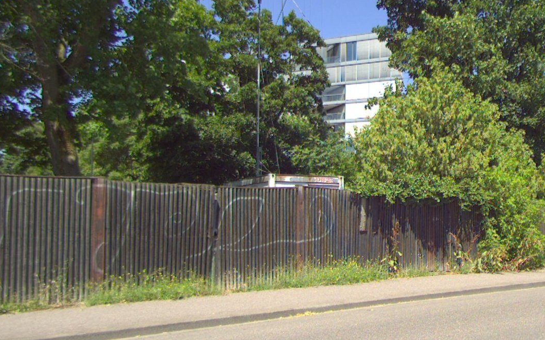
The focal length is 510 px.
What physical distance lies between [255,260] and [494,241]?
723cm

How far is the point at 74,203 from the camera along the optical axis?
9.18 metres

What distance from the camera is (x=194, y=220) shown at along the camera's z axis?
9.94m

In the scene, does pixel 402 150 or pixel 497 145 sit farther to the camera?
pixel 497 145

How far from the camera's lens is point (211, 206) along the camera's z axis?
403 inches

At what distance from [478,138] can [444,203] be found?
4402 mm

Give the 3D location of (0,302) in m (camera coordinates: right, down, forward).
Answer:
(-4.07, 1.97, 8.45)

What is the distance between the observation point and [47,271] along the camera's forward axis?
8.95 metres

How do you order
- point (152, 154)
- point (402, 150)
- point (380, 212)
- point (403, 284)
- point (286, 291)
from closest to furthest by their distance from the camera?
point (286, 291)
point (403, 284)
point (380, 212)
point (402, 150)
point (152, 154)

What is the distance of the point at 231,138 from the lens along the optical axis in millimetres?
27772

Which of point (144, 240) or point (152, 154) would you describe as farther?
point (152, 154)

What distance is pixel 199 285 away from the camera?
9.78 meters

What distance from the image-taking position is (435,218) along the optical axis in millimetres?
13068

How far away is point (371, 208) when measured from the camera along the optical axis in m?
12.1

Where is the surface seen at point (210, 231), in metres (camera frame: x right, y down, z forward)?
(-1.18, 1.17, 10.27)

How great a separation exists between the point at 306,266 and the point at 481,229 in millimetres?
6104

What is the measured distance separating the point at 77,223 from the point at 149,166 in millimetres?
23446

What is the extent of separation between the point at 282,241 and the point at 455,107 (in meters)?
8.62

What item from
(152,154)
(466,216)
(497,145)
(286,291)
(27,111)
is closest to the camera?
(286,291)

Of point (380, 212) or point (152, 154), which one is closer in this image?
point (380, 212)

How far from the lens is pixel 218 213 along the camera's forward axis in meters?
10.3

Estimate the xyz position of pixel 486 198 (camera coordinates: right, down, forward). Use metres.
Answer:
(6.08, 0.75, 13.69)

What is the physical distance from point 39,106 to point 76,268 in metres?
10.1
